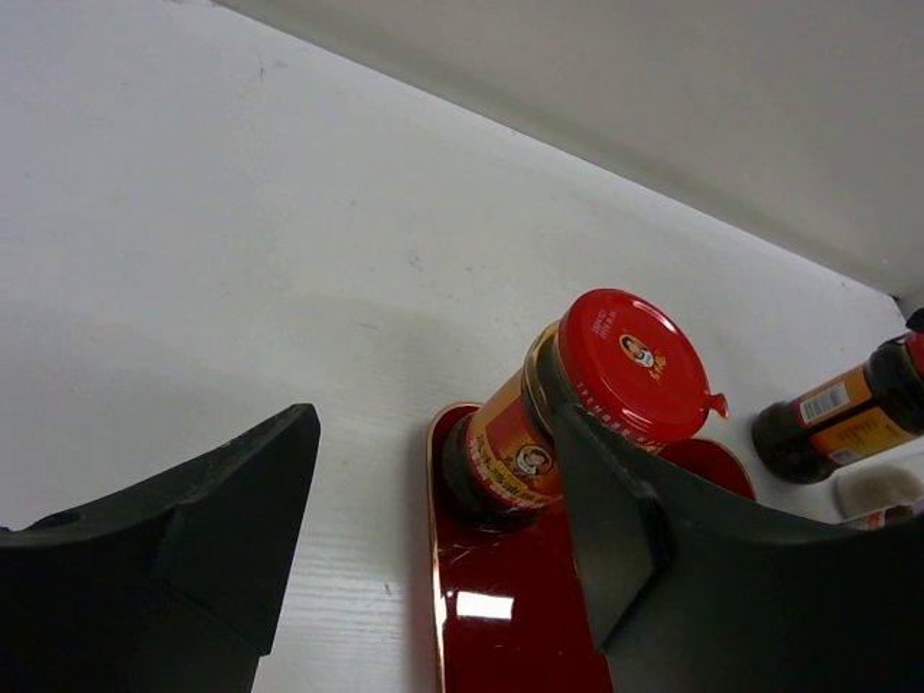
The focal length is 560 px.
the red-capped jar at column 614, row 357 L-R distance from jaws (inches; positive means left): -2.5
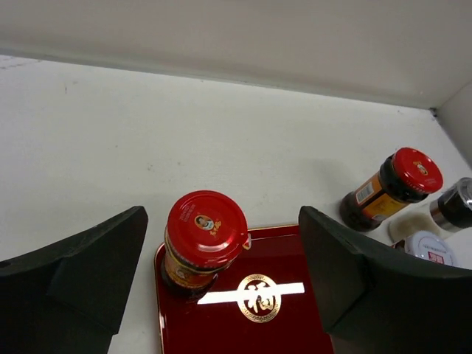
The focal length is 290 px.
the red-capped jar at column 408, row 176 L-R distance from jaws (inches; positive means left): -8.5
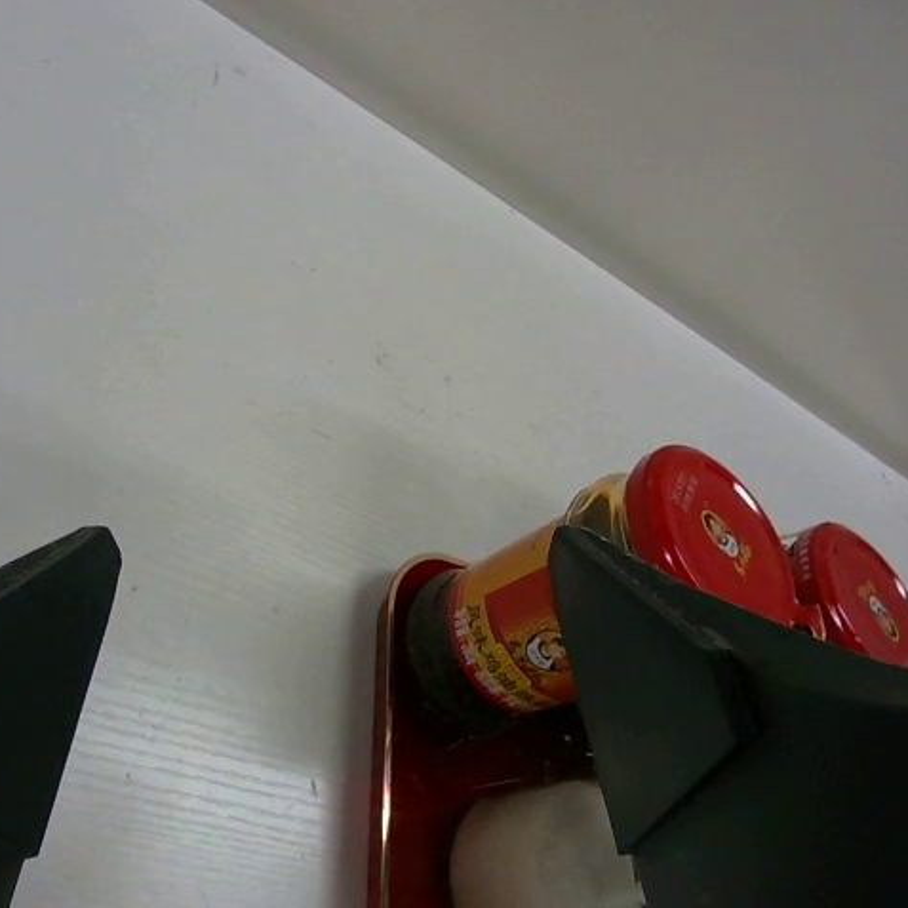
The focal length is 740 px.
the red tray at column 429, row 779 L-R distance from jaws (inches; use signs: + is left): -1.3
